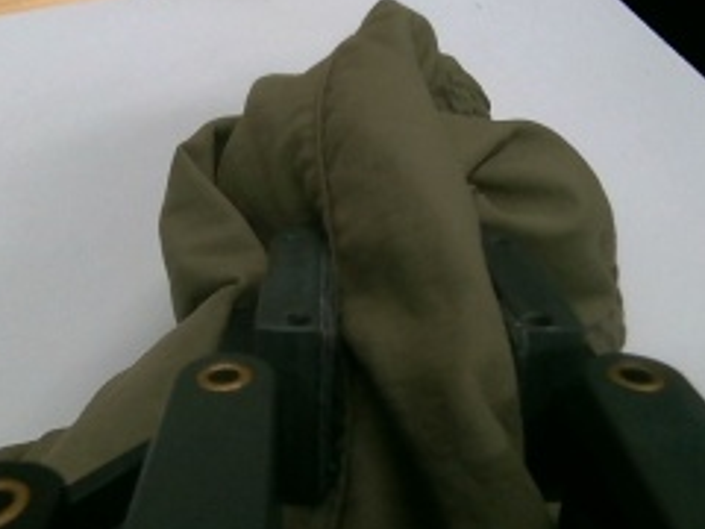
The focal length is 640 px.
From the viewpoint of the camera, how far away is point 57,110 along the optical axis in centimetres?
22.5

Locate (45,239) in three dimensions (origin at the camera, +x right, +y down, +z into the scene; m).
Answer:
(-0.098, -0.008, 0.199)

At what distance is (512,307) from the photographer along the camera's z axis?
8.4cm

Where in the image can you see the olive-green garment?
[392,224]

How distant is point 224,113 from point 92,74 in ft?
0.17

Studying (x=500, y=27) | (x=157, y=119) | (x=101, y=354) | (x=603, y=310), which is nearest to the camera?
(x=603, y=310)

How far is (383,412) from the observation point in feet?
0.27

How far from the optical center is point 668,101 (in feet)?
1.16

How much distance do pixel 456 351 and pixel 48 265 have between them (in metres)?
0.16

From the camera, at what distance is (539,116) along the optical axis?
31.3cm

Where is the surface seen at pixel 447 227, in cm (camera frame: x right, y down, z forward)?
(1.2, -0.5, 8.5)

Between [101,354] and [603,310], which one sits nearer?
[603,310]

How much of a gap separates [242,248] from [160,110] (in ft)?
0.48

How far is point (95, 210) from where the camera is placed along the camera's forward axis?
21.0 cm

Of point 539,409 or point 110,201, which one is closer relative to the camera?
point 539,409

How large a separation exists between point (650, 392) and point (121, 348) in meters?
0.16

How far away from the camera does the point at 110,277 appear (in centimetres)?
20.0

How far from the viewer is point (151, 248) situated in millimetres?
210
